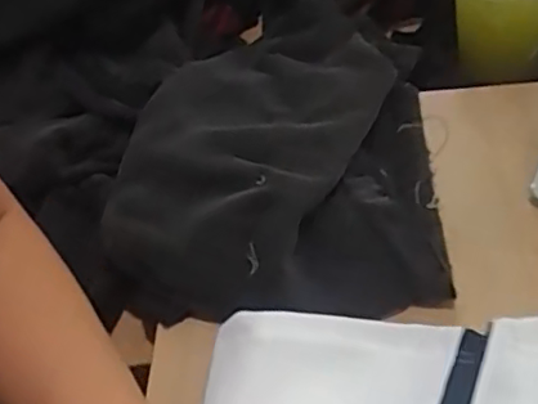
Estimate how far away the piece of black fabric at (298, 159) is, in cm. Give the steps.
Opposite edges: (100, 228), (442, 228)
Actual size: about 26.3 cm
Size in the image = 442 - 100 = 342 px
Focal length: about 720 px
Depth = focal length * actual size / size in the image = 720 * 26.3 / 342 = 55.4 cm
